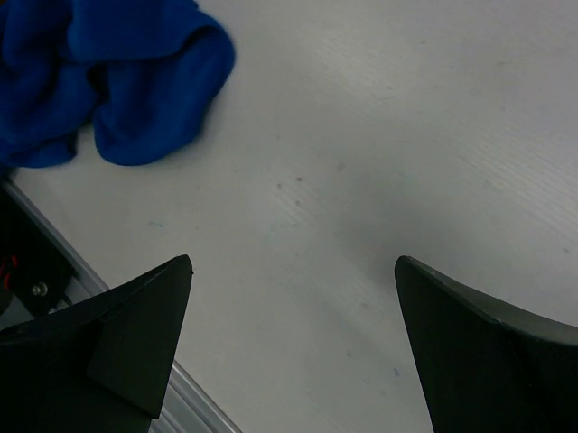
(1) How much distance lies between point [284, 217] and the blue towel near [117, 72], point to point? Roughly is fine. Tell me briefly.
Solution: They're about 17 centimetres apart.
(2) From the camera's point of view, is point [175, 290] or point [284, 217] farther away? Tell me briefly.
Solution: Probably point [284, 217].
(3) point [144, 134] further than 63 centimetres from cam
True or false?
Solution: false
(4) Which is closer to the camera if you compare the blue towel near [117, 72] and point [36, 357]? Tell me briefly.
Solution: Pretty sure it's point [36, 357].
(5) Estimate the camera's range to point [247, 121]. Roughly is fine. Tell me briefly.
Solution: Approximately 25 centimetres.
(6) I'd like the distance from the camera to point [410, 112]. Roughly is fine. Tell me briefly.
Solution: Looks like 21 centimetres.
